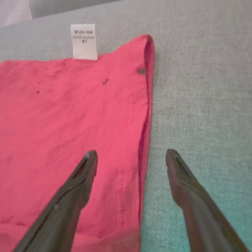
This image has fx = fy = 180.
### Width of the white label at 84,41 please.
0.027 m

### How far away from the viewer does the white label at 84,41 sit?
0.182 m

